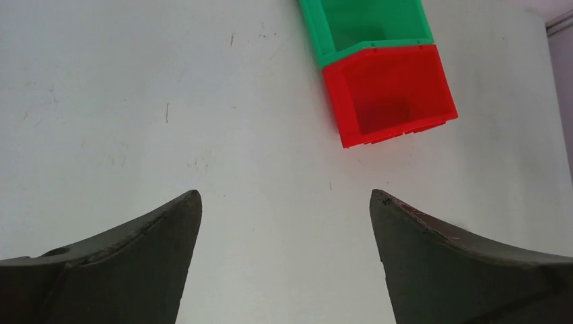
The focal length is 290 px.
### In this photo, does the spot at pixel <517, 120> lie less than 0.9 metres from the point the shot was taken from?
A: No
B: Yes
B

### Give me the direct distance from the spot at pixel <553, 246> to the spot at pixel <557, 250>. In m, please.
0.014 metres

### Need to know the nearer one: the spot at pixel <446, 102> or the spot at pixel <557, 250>.
A: the spot at pixel <446, 102>
B: the spot at pixel <557, 250>
A

### If you measured from the camera, how much farther would the spot at pixel <502, 182> be than the spot at pixel <136, 145>?
A: 0.227 metres
B: 0.130 metres
A

### From the spot at pixel <136, 145>, how far is the spot at pixel <471, 194>?
A: 1.093 metres
B: 0.552 metres
B

### How much is the distance from the spot at pixel <517, 120> to the spot at pixel <502, 182>?
A: 0.295 metres
B: 0.160 metres
C: 0.545 metres
D: 1.008 metres
B

### Has the spot at pixel <471, 194> got more than 0.39 metres of space between it and the camera?
A: Yes
B: No
A

### How far does the camera sit from the spot at pixel <553, 246>?
A: 0.312 metres
B: 0.588 metres
B

